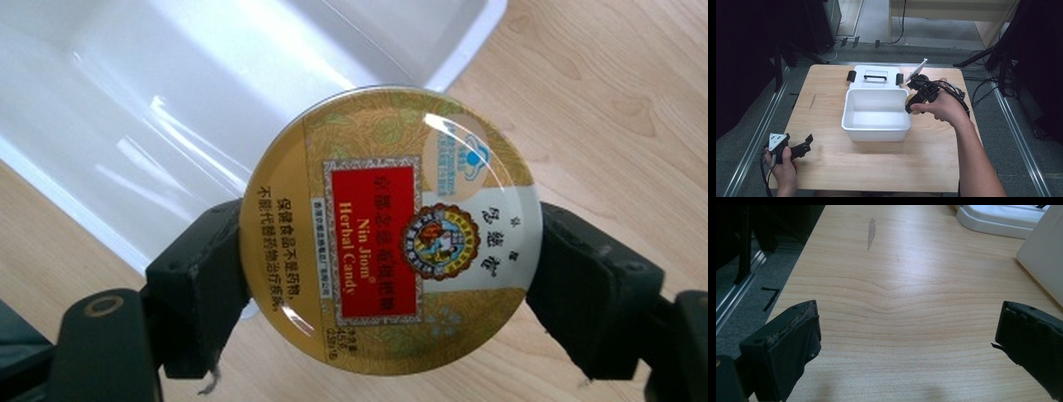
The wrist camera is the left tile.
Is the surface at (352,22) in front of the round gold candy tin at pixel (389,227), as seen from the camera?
No
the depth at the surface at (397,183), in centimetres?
7.7 centimetres
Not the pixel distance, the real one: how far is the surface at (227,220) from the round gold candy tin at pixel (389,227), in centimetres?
3.8 centimetres
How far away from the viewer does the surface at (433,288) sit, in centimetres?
8.2 centimetres
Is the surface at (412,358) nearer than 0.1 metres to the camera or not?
Yes
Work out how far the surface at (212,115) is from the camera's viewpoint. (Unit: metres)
0.261 metres
